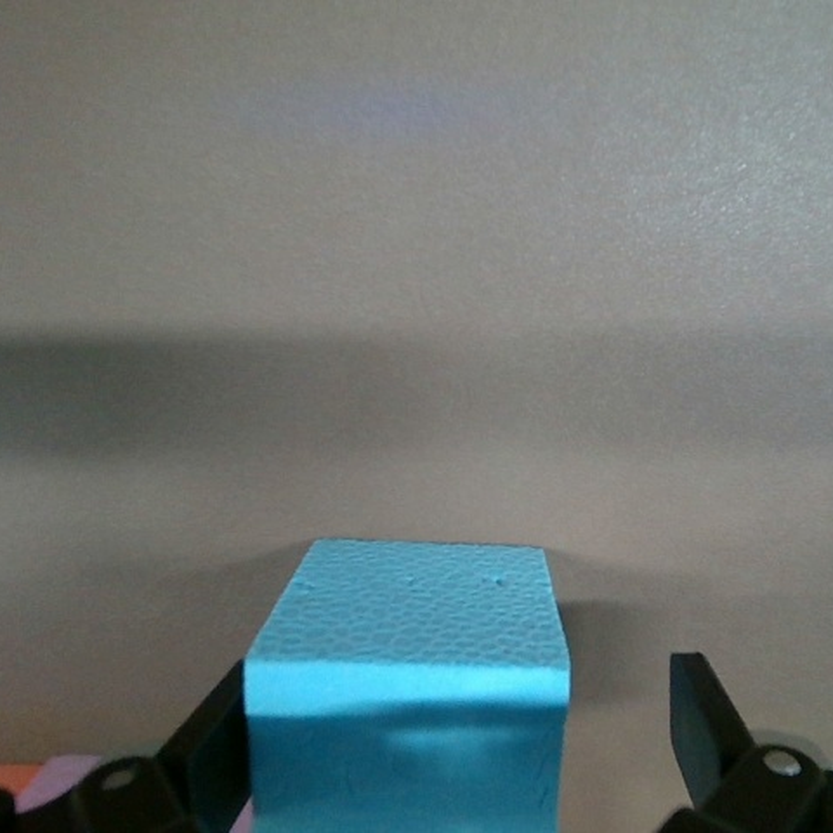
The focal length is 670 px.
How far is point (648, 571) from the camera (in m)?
0.181
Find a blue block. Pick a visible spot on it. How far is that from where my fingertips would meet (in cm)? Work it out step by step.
Where the fingertips would meet: pixel (475, 663), depth ≈ 16.4 cm
Blue block: pixel (408, 663), depth ≈ 11.8 cm
Forward = object depth - fingertip depth = 11.8 - 16.4 = -4.6 cm
Right of the fingertips ≈ -0.9 cm
Down from the fingertips ≈ -1.7 cm
Straight-line distance = sqrt(forward^2 + right^2 + down^2) = sqrt((-4.6)^2 + (-0.9)^2 + (-1.7)^2) = 5.0 cm
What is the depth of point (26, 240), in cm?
15.6
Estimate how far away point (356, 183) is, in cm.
15.7
